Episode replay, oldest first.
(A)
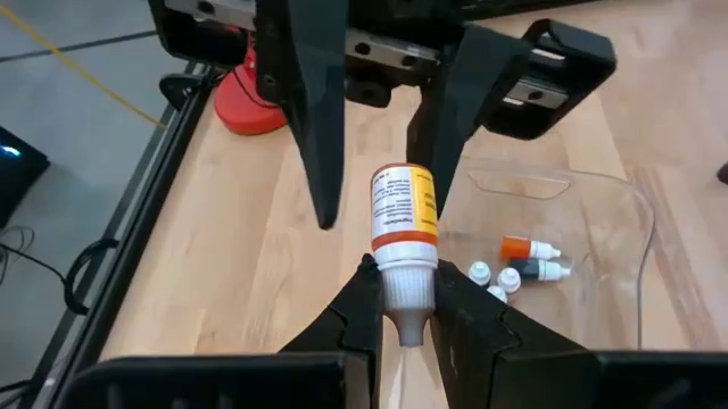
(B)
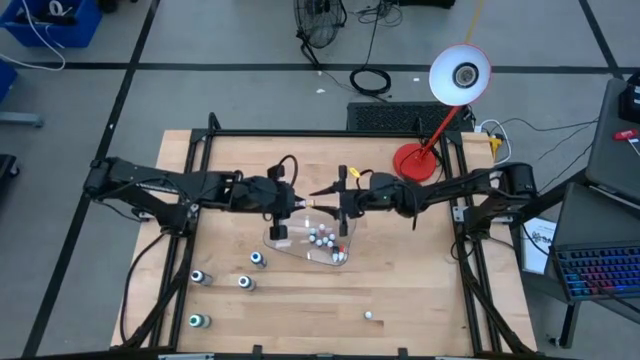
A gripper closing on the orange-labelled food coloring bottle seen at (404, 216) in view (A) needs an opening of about 1.7 cm.
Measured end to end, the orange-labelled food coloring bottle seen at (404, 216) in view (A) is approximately 4.9 cm.
